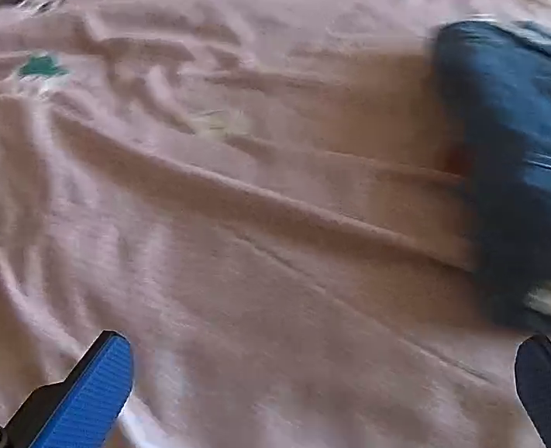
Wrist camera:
Operator: From this vantage point, how far off is the mauve bedspread @ x=213, y=163?
Robot: 23.2 centimeters.
Operator: From this vantage point, how far off is pixel x=517, y=407?
Robot: 16.1 centimeters.
Operator: From this vantage point, how far off is pixel x=322, y=214?
Robot: 20.4 centimeters.
Operator: From this vantage point, how far off is pixel x=475, y=132?
Robot: 20.1 centimeters.
Operator: From this vantage point, how far off is pixel x=268, y=404?
Robot: 17.0 centimeters.
Operator: From this vantage point, how far off is pixel x=300, y=367?
Robot: 17.6 centimeters.
Operator: does the camera sit more than 50 centimeters from pixel x=395, y=202
Write 1 for yes and 0 for no.
Robot: 0
Operator: Can you tell if pixel x=531, y=94 is more than 30 centimeters away from the camera? Write 1 for yes and 0 for no.
Robot: 0
